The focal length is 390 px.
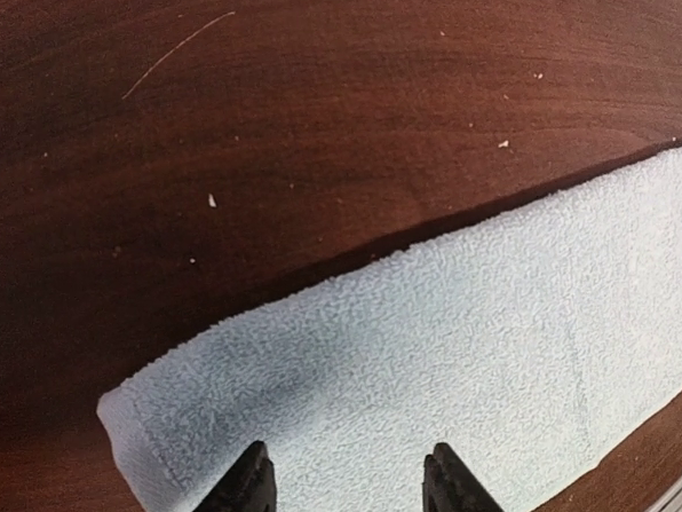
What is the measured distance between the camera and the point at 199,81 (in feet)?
0.42

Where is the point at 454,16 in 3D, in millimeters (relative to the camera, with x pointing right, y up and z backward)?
(52, 110, -148)

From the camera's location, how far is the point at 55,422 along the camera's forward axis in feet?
0.38

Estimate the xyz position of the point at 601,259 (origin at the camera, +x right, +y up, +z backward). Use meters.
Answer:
(0.128, -0.001, -0.161)

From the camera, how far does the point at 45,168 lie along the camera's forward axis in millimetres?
114

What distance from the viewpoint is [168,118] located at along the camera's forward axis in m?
0.12

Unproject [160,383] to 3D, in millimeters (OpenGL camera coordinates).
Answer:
(-60, -42, -114)

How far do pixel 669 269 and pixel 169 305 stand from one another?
26.7 centimetres

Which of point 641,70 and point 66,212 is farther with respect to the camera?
point 641,70

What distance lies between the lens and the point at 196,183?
0.417 feet

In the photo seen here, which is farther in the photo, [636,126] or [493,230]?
[636,126]

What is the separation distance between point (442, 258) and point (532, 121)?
0.270 feet

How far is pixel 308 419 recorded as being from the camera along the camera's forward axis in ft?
0.42

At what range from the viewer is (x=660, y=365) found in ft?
0.58

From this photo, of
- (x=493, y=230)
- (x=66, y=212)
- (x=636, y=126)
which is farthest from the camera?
(x=636, y=126)

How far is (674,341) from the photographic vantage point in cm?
18.1

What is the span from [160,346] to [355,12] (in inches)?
5.96

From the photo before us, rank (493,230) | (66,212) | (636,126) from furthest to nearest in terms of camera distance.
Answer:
1. (636,126)
2. (493,230)
3. (66,212)

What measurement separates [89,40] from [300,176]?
106 mm

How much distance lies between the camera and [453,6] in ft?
0.49

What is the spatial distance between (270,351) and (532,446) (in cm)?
13.3

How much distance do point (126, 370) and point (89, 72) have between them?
11.5cm

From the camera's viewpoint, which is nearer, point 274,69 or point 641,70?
point 274,69
